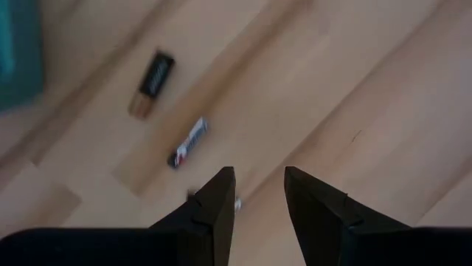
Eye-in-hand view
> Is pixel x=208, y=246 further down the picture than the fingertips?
Yep.
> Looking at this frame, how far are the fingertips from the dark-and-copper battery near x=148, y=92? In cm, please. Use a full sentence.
The gap from the gripper tips to the dark-and-copper battery near x=148, y=92 is around 9.8 cm.
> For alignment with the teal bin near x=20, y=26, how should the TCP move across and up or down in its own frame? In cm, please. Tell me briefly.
It's 13.1 cm left and 6.7 cm up.
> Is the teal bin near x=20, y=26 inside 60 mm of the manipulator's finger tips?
nope
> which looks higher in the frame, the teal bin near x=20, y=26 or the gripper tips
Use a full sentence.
The teal bin near x=20, y=26 is higher in the frame.
